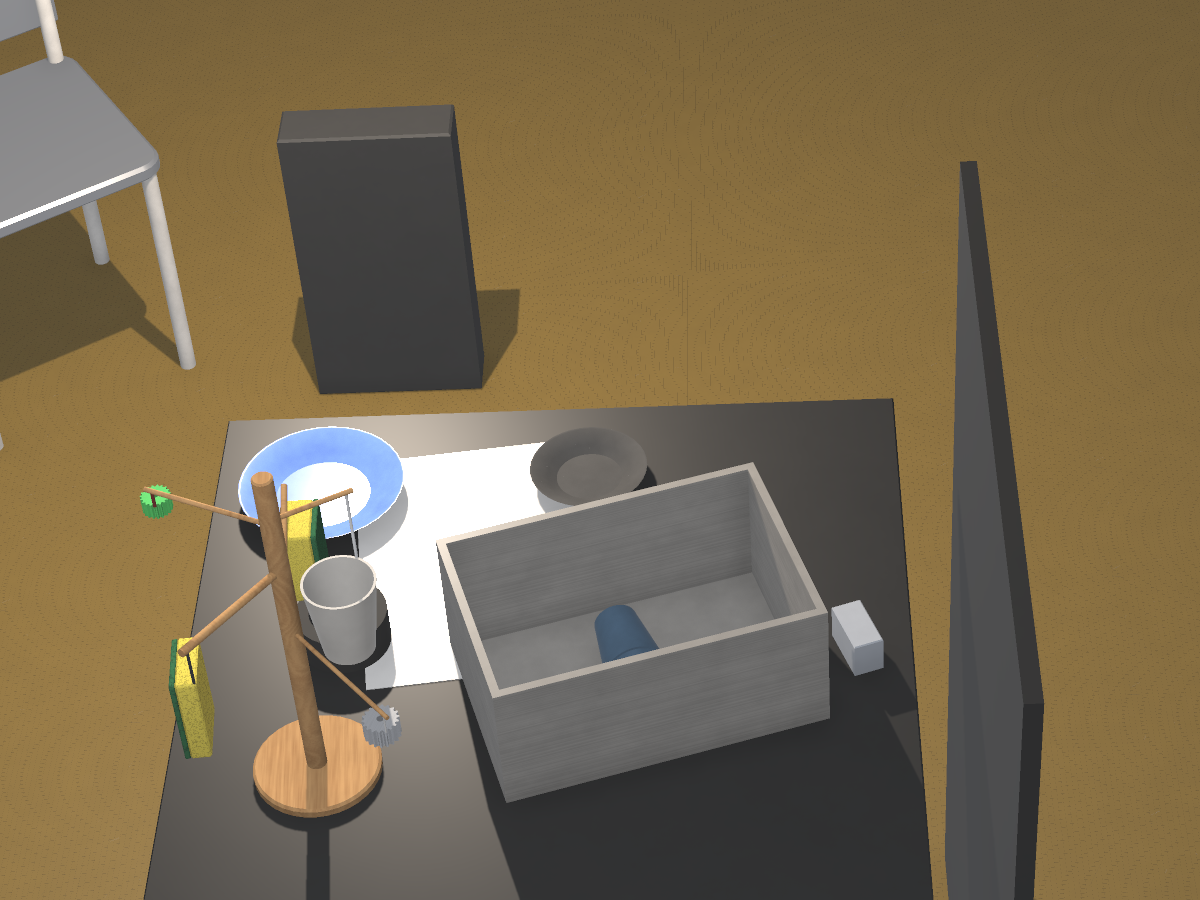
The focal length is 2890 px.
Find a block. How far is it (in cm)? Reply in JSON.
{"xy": [857, 637], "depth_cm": 329.6}
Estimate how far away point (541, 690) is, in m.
3.107
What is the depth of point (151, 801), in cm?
446.8
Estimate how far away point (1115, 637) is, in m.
4.593
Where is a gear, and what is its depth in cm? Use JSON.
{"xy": [160, 503], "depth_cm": 304.0}
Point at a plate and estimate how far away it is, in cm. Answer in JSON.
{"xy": [588, 465], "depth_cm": 360.6}
